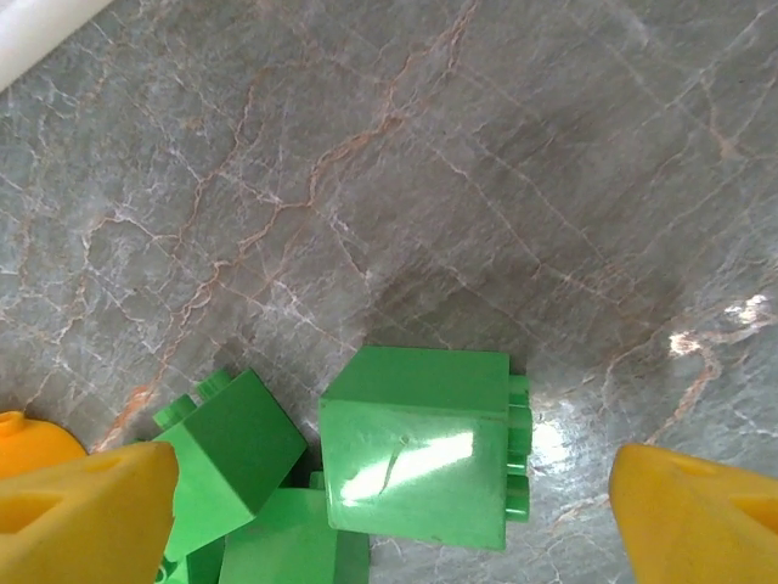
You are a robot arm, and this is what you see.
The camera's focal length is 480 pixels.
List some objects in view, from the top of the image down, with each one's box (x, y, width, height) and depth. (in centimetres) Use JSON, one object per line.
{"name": "green toy block", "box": [320, 347, 212, 203], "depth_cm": 9.5}
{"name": "green toy block", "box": [154, 370, 152, 192], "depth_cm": 11.5}
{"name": "orange plastic object", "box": [0, 411, 86, 68], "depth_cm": 14.9}
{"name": "green toy block", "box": [219, 488, 151, 96], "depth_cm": 11.9}

